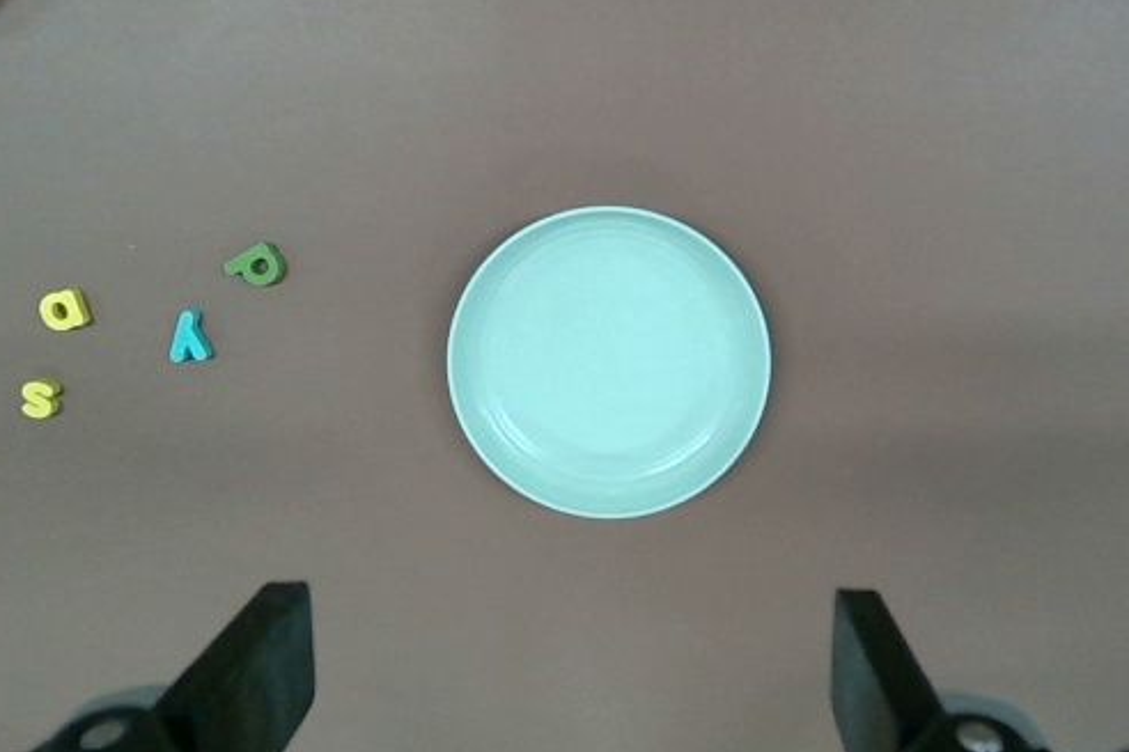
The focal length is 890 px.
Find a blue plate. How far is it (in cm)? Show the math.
Position in the image: (611, 345)
Edge pixels: (448, 362), (769, 362)
Size in the image = 769 - 448 = 321 px
Actual size ≈ 19.8 cm
Distance = focal length × actual size / size in the image = 890 × 19.8 / 321 = 54.9 cm
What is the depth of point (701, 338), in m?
0.563
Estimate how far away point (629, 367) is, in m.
0.569
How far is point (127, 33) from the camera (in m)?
0.536
